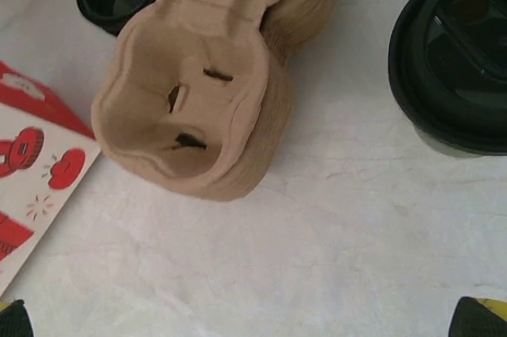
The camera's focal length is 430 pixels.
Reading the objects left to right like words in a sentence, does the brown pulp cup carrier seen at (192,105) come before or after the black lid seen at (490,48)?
before
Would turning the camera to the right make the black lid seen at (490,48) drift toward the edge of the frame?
no
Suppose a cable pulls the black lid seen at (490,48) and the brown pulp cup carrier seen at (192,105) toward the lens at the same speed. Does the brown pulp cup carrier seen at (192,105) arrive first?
no
